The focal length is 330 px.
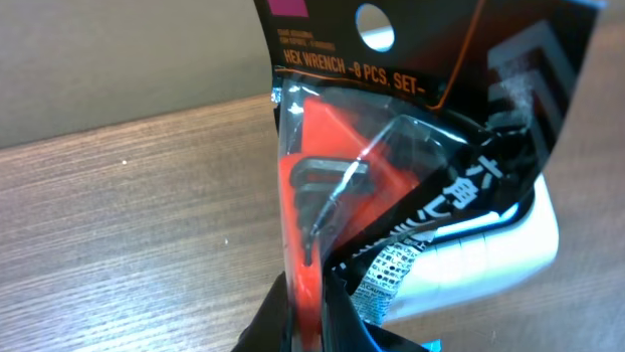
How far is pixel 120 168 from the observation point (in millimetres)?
229

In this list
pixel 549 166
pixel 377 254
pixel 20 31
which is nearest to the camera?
pixel 377 254

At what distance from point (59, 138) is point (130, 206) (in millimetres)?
88

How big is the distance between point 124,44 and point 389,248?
200 mm

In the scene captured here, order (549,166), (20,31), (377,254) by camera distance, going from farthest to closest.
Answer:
(549,166) → (20,31) → (377,254)

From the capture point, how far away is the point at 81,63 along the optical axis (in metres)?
0.203

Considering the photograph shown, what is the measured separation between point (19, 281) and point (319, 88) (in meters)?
0.225

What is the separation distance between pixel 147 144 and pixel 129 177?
0.027 meters

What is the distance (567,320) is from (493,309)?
39 mm

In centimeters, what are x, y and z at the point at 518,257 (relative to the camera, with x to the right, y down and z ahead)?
(8.7, 3.5, 13.7)

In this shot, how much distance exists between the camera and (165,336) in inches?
7.22

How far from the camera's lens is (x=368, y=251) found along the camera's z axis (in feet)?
0.318

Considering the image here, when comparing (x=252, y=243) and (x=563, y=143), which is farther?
(x=563, y=143)

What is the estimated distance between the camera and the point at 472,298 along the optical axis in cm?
18.5

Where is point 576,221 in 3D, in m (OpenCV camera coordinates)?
(0.164, 0.028, 0.202)

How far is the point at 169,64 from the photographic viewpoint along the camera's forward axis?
8.67 inches

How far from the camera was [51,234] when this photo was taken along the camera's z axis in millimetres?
210

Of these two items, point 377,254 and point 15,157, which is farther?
point 15,157

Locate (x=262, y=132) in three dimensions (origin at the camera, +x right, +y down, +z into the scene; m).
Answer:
(-0.036, -0.032, 0.237)

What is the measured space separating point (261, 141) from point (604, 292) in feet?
0.743

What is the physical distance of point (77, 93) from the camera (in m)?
0.224

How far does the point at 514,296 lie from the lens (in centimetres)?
18.5

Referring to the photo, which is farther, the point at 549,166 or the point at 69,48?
the point at 549,166
